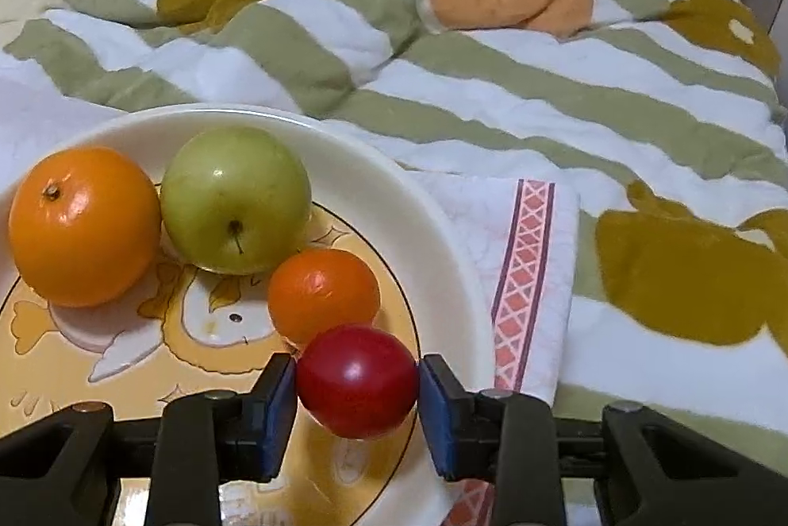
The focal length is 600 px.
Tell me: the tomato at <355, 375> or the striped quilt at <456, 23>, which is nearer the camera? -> the tomato
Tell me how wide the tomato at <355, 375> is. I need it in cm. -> 2.8 centimetres
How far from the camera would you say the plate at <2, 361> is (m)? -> 0.193 metres
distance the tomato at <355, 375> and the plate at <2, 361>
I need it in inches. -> 5.8 inches
